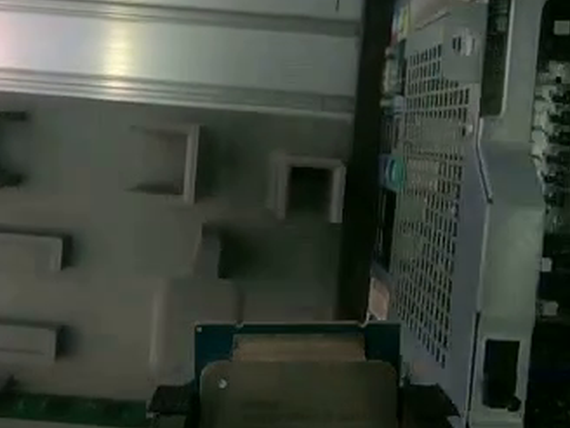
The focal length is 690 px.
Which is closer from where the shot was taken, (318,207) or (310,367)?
(310,367)

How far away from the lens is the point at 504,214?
0.197m

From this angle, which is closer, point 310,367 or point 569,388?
point 310,367

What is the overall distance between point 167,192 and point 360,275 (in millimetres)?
106

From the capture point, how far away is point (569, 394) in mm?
348

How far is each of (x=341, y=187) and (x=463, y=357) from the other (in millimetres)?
123

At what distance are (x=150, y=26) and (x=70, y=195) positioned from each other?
0.096 metres

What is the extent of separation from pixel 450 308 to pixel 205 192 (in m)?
0.163

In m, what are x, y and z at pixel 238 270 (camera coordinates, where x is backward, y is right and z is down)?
(-0.359, -0.024, 0.028)

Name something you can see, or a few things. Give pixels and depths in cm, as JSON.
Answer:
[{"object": "grey plastic fixture", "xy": [103, 279], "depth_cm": 35.6}]

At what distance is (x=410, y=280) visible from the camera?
0.280 m

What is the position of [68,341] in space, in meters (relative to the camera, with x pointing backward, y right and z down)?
(-0.359, -0.112, 0.066)

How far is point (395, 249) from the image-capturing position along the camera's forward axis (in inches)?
12.14

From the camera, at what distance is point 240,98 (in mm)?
355

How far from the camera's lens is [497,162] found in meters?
0.205

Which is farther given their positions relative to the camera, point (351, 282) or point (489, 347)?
point (351, 282)

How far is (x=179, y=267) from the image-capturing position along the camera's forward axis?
1.172 feet

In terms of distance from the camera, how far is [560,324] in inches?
14.25
